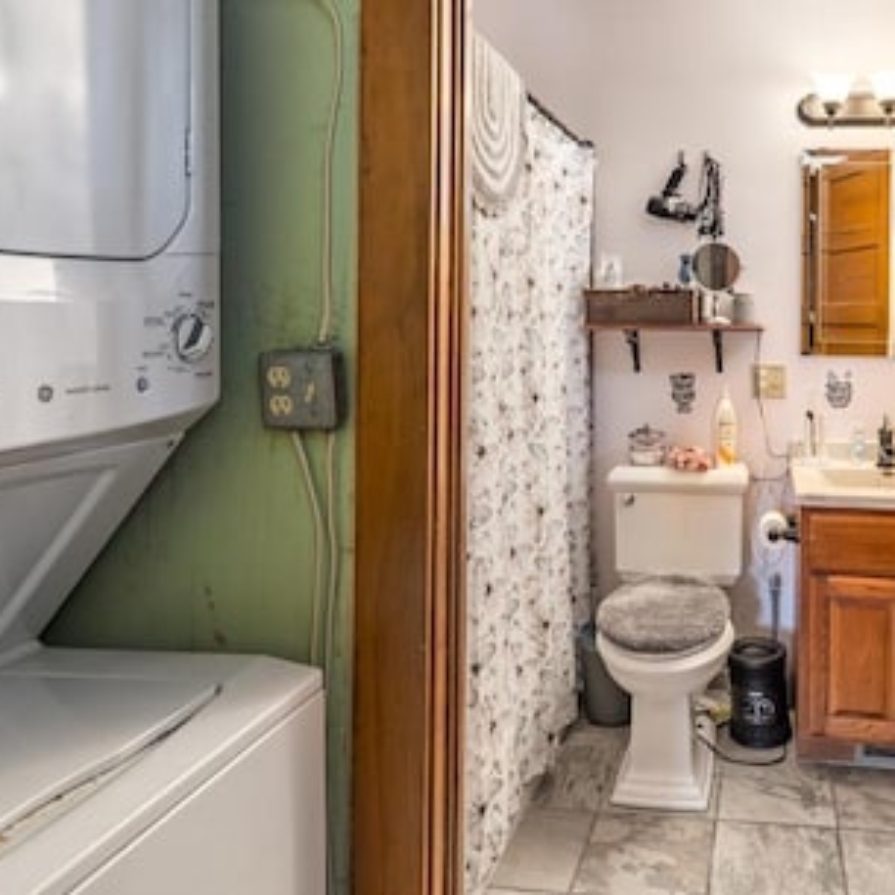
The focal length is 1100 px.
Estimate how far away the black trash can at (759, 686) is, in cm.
322.5
